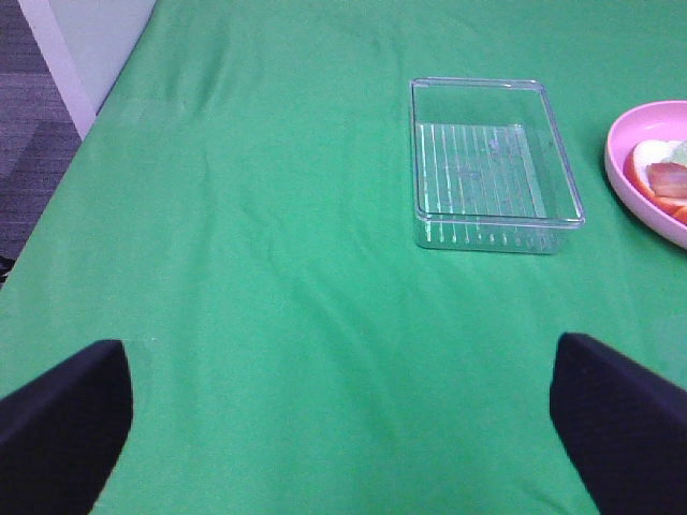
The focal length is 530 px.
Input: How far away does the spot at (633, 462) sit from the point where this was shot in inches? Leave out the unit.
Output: 3.7
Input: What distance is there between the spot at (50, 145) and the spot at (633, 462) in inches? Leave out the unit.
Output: 72.4
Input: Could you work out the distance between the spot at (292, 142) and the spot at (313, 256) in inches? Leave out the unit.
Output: 5.9
